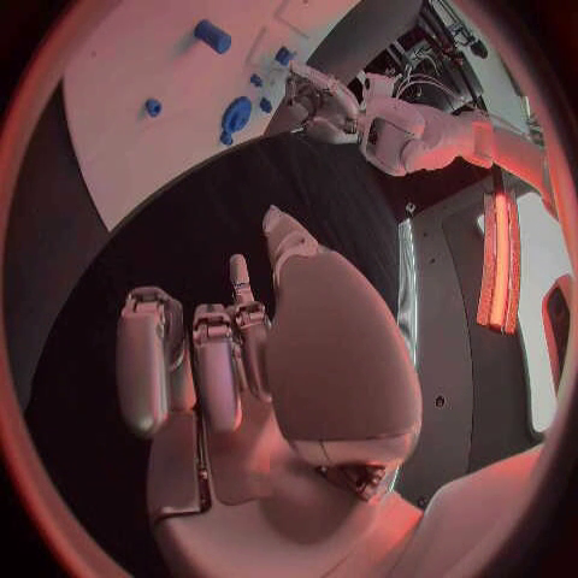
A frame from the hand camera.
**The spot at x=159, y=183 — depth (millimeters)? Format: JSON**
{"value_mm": 197}

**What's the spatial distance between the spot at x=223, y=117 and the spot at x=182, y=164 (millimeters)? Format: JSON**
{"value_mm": 94}

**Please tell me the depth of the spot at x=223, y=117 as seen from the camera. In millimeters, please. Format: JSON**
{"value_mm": 203}

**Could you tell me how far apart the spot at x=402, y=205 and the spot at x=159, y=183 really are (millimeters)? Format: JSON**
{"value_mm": 2902}

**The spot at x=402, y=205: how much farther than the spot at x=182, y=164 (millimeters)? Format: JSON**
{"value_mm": 1812}

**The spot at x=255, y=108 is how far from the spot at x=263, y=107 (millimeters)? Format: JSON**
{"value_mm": 15}

